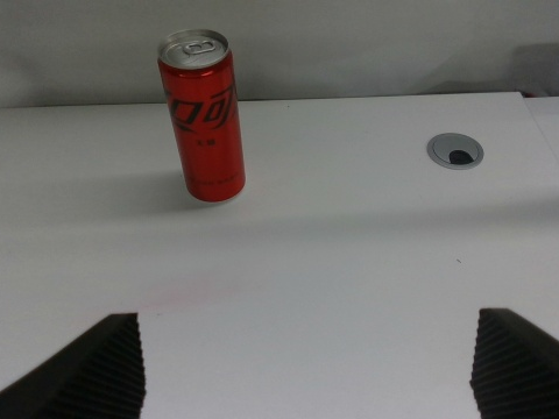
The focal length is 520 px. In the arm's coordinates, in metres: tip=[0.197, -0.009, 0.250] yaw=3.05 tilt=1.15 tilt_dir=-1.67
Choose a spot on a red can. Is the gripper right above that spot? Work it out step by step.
Red can: at (195, 59)
Spot straight below the gripper: below the image
Gap right in the image ≈ -0.077 m
Gap up in the image ≈ 0.297 m
Image right, in the arm's axes = (cos(yaw), sin(yaw)) = (cos(3.05), sin(3.05)) = (-0.996, 0.091)
Image up, in the arm's axes = (-sin(yaw), cos(yaw)) = (-0.091, -0.996)
Move = gap right * image right + gap up * image up = -0.077 * (-0.996, 0.091) + 0.297 * (-0.091, -0.996) = (0.050, -0.303) m
New position = tip + move = (0.197, -0.009) + (0.050, -0.303) = (0.247, -0.312) m
Length of the move = sqrt(0.050^2 + (-0.303)^2) = 0.307 m
Lined up (within 0.02 m)? 0.307 >= 0.02, so no
